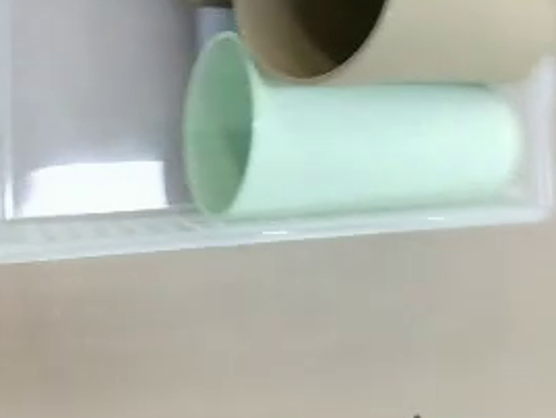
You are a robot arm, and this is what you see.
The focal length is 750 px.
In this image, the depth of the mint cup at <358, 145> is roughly 32.3 centimetres.
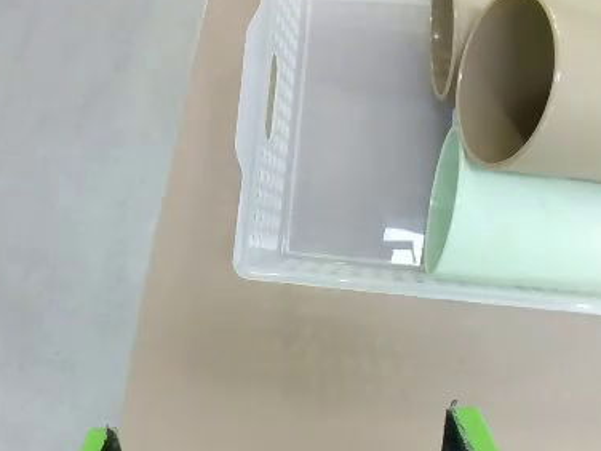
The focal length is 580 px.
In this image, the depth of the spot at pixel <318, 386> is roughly 37.4 centimetres.
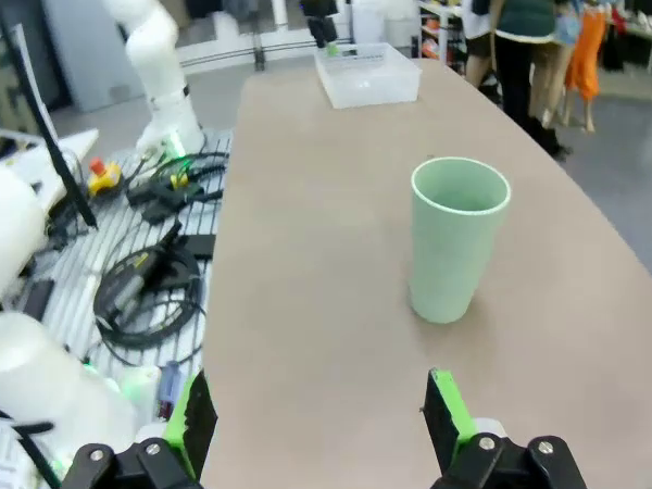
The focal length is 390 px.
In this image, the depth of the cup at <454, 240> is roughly 31.7 centimetres.
